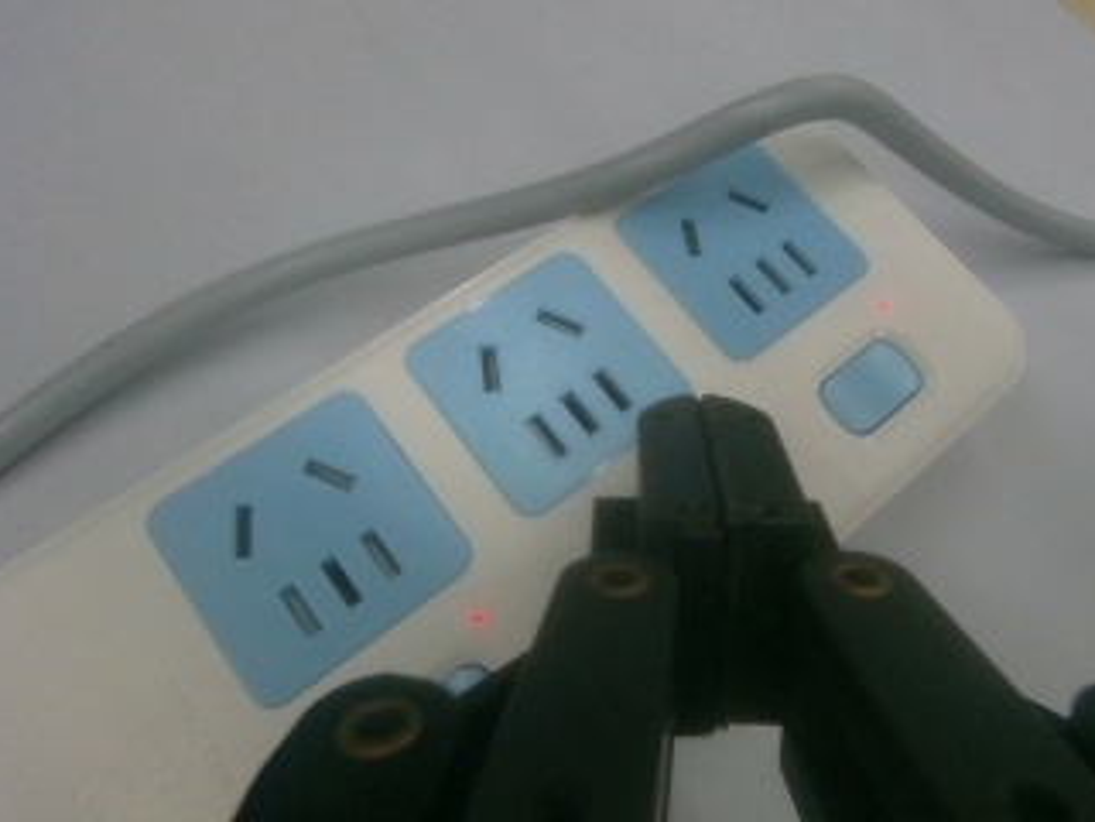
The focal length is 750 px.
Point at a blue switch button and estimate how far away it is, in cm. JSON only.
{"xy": [867, 385], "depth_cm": 12.4}
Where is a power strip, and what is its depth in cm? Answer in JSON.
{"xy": [799, 289], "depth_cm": 12.9}
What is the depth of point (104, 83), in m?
0.160
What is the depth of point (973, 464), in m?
0.153
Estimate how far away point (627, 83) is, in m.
0.177
